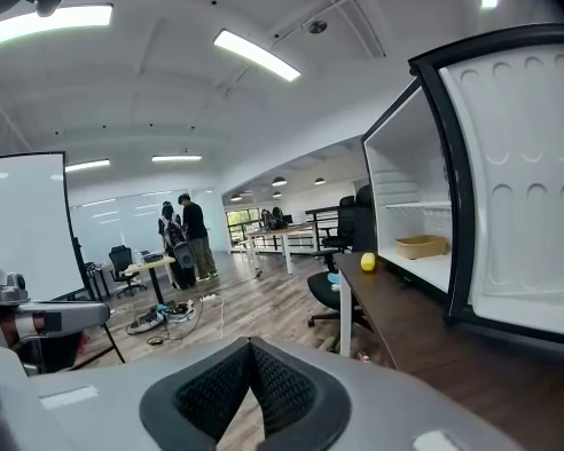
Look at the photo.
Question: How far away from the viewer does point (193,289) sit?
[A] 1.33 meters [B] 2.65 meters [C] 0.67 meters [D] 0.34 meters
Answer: B

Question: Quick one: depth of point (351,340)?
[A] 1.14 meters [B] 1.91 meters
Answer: A

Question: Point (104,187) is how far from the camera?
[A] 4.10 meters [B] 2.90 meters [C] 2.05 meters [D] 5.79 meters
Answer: B

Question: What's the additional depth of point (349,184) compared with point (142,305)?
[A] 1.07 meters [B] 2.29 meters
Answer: B

